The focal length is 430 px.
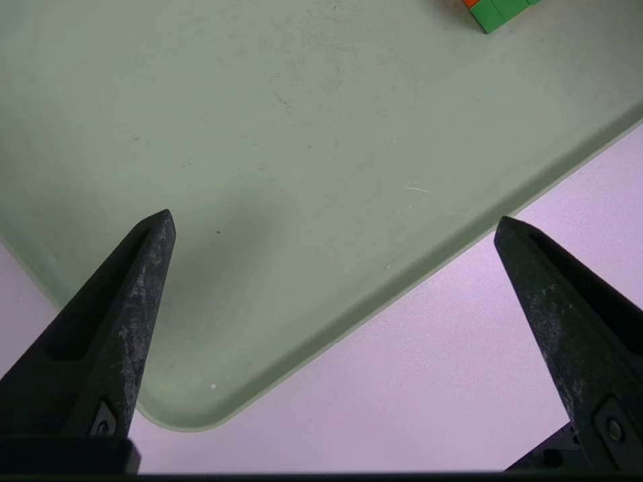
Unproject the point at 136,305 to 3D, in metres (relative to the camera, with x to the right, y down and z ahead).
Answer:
(-0.040, 0.014, 0.091)

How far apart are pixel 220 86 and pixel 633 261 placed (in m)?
0.273

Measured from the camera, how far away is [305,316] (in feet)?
0.810

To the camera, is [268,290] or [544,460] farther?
[544,460]

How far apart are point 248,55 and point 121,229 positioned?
0.379ft

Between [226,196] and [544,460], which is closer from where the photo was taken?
[226,196]

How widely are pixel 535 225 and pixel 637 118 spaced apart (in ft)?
0.296

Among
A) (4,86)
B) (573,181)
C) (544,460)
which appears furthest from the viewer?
(544,460)

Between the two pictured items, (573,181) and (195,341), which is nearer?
(195,341)

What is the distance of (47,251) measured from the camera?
22.1 centimetres

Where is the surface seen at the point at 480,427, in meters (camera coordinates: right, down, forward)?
(0.099, 0.117, 0.273)

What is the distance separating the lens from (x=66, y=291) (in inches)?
8.83

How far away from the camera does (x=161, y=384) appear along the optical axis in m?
0.237

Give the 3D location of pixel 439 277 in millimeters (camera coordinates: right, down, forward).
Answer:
(69, 22, 259)

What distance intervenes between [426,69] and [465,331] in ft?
0.509

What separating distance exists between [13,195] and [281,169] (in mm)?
141

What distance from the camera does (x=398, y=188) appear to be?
24.9 centimetres

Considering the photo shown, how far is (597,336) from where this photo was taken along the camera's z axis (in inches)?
3.24

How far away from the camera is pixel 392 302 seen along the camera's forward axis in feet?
0.820

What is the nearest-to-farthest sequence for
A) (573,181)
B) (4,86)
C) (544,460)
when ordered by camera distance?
(4,86)
(573,181)
(544,460)

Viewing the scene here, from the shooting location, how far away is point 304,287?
0.805 feet

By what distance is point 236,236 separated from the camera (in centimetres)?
23.7

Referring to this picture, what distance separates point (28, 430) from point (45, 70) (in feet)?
0.709
